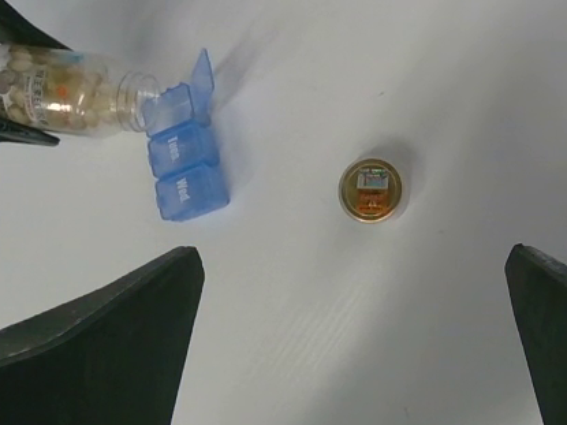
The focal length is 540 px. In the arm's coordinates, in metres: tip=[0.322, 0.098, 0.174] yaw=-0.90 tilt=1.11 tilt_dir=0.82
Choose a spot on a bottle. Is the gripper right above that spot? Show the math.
Bottle: pixel (55, 90)
Where the gripper would land: (440, 280)
Error right in the picture: about -0.203 m
Error up in the picture: about 0.108 m
Picture right, in the arm's axes = (cos(yaw), sin(yaw)) = (cos(-0.90), sin(-0.90)) = (0.622, -0.783)
Picture up, in the arm's axes = (-sin(yaw), cos(yaw)) = (0.783, 0.622)
Move = error right * picture right + error up * picture up = -0.203 * (0.622, -0.783) + 0.108 * (0.783, 0.622) = (-0.042, 0.226) m
New position = tip + move = (0.322, 0.098) + (-0.042, 0.226) = (0.280, 0.324) m
Distance to move = sqrt((-0.042)^2 + 0.226^2) = 0.230 m
Lined up (within 0.02 m)? 0.230 >= 0.02, so no
